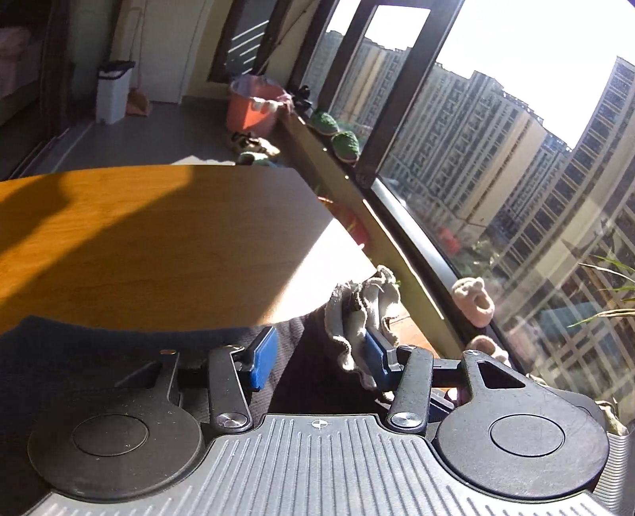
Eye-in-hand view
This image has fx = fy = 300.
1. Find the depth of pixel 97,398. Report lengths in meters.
0.055 m
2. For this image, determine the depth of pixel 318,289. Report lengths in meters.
0.253 m
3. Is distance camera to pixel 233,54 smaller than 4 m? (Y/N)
Y
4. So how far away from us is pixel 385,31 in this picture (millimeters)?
1196 mm
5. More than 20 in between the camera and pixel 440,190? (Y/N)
Y
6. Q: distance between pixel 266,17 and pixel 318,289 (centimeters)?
236.6 cm
